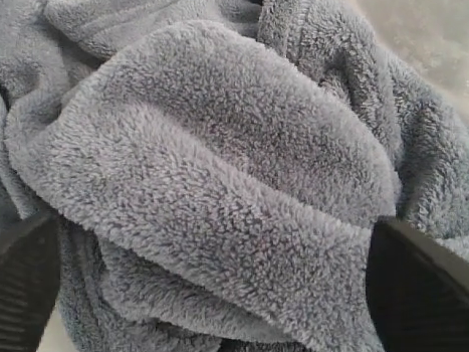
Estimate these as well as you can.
(1) What is the current distance between the fingertips and the towel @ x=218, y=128? (in cm) Reply in plain English.
Solution: approx 7.8 centimetres
